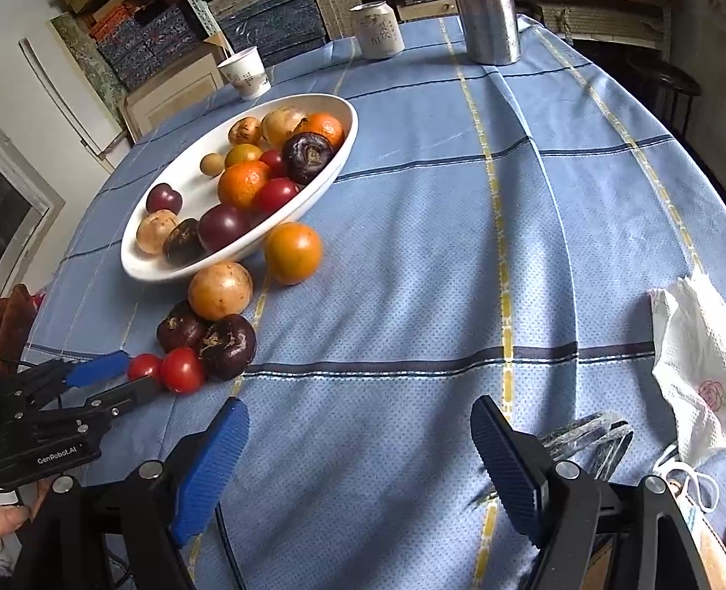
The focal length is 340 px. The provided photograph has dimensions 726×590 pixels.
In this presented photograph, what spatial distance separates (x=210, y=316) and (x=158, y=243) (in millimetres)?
119

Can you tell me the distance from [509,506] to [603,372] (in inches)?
3.98

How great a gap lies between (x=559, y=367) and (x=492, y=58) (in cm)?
37.6

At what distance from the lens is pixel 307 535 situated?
0.436 ft

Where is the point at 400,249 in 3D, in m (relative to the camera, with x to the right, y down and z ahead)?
(0.023, -0.028, 0.208)

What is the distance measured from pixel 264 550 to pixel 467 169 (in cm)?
27.6

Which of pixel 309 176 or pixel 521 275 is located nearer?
pixel 521 275

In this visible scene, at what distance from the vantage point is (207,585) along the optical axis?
0.124 m

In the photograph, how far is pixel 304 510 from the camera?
141 mm

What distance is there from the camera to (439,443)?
14.1cm

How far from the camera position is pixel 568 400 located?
126mm

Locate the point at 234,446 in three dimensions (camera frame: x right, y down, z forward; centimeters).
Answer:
(-4.2, 4.9, 9.8)

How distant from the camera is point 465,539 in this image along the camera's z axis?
11.1 centimetres

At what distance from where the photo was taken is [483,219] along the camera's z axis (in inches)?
8.01

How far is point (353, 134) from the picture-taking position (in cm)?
23.9

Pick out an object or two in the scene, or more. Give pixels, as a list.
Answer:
- crumpled tissue [701,366]

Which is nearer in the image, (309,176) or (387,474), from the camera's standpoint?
(387,474)

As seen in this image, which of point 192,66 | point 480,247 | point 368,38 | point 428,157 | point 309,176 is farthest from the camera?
point 192,66
